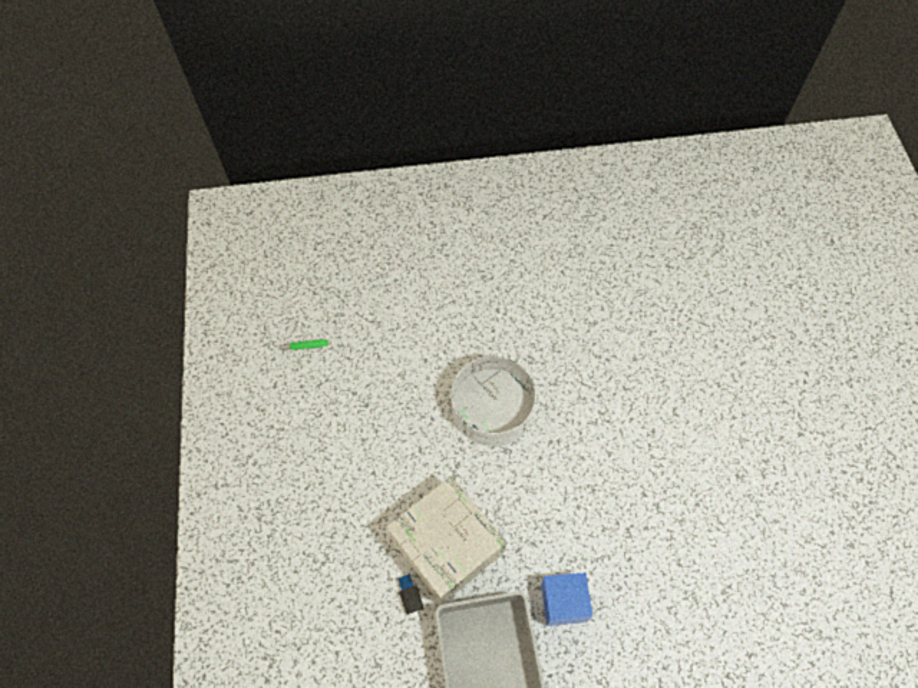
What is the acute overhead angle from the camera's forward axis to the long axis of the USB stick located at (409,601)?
Approximately 19°.
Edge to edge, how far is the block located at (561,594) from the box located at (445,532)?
Approximately 4.3 cm.
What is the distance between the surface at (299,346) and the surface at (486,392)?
Approximately 20.2 cm.
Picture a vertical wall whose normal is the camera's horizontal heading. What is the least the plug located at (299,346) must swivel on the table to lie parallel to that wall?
Approximately 7°.
